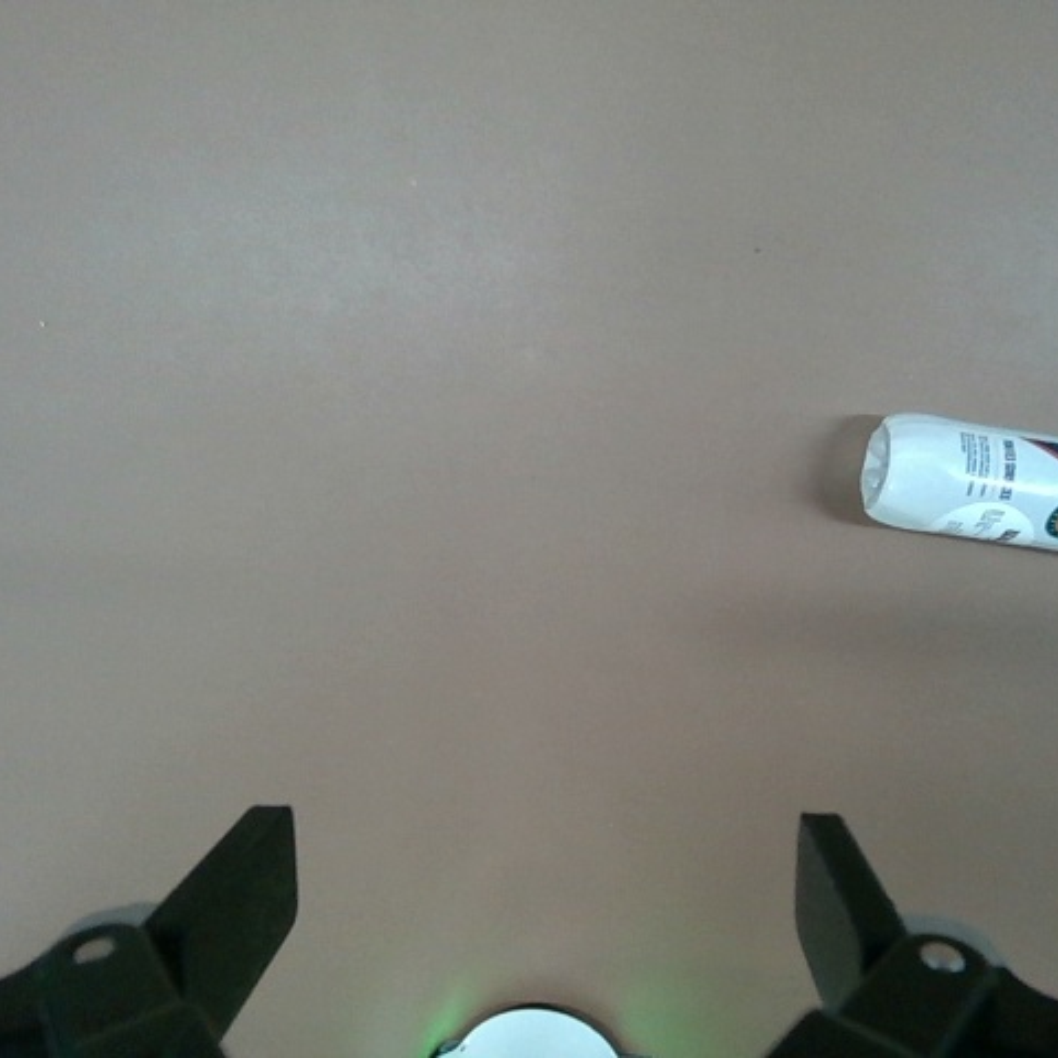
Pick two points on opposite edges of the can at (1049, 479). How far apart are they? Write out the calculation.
True span ≈ 7.1 cm
Endpoints: (1038, 548), (1056, 437)
Span in pixels = √((1056 − 1038)² + (548 − 437)²) = 112 px
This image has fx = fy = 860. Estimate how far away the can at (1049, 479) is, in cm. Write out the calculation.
Depth = focal length × true span ÷ span in pixels = 860 × 7.1 ÷ 112 = 54.5 cm
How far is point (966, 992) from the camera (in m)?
0.098
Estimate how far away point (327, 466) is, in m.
0.614
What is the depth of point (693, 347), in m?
0.585
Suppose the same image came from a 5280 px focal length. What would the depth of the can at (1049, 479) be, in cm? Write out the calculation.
Depth = focal length × true span ÷ span in pixels = 5280 × 7.1 ÷ 112 = 334.7 cm
